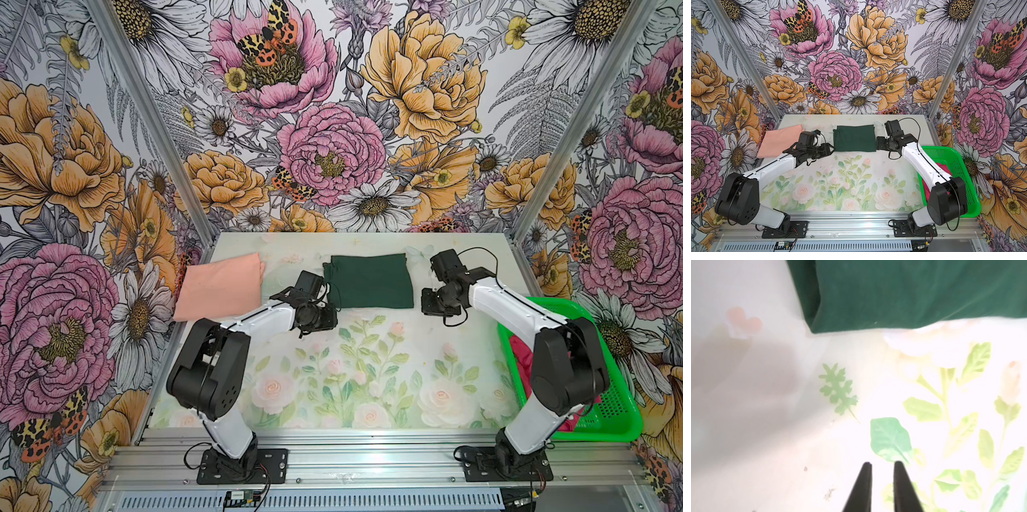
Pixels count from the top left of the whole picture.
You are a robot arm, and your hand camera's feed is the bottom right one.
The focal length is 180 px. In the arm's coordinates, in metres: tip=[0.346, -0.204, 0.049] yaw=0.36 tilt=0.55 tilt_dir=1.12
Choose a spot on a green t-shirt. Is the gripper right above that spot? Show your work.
Green t-shirt: at (939, 267)
Spot straight below the gripper: (861, 436)
Gap right in the image: about 0.054 m
Gap up in the image: about 0.113 m
Image right, in the arm's axes = (cos(yaw), sin(yaw)) = (cos(0.36), sin(0.36)) = (0.936, 0.352)
Image up, in the arm's axes = (-sin(yaw), cos(yaw)) = (-0.352, 0.936)
Move = gap right * image right + gap up * image up = 0.054 * (0.936, 0.352) + 0.113 * (-0.352, 0.936) = (0.011, 0.125) m
Goal = tip + move = (0.346, -0.204) + (0.011, 0.125) = (0.357, -0.079) m
Length of the move = sqrt(0.011^2 + 0.125^2) = 0.125 m
Lined up (within 0.02 m)? 0.125 >= 0.02, so no
